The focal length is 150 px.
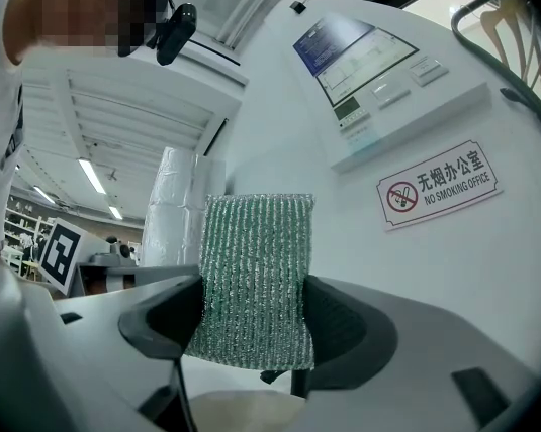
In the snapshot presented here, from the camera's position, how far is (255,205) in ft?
0.324

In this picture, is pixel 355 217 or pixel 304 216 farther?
pixel 355 217

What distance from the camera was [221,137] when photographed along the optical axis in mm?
1300

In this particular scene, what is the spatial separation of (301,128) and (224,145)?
0.863 m

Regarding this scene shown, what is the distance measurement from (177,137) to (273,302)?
2164 millimetres

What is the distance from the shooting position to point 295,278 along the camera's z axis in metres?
0.087

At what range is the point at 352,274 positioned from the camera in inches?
12.73

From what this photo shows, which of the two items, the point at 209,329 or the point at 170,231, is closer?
the point at 209,329

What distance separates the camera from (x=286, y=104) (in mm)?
605

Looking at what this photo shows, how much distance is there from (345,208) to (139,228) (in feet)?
18.537

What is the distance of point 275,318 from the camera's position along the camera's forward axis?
0.264 ft

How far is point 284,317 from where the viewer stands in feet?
0.263

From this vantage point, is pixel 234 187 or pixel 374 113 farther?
pixel 234 187

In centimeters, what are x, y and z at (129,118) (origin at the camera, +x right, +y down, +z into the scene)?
(-160.8, -111.2, 111.4)

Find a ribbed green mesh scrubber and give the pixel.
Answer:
(256, 275)

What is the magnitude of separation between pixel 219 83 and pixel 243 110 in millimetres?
349

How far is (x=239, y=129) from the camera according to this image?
39.11 inches

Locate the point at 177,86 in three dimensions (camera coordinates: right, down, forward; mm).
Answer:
(-711, -1021, 816)
